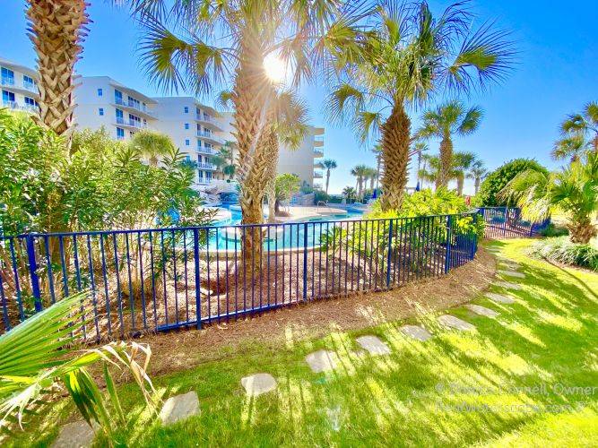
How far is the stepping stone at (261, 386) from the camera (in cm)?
239.1
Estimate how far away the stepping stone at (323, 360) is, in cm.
275.4
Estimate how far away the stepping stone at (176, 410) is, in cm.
209.5
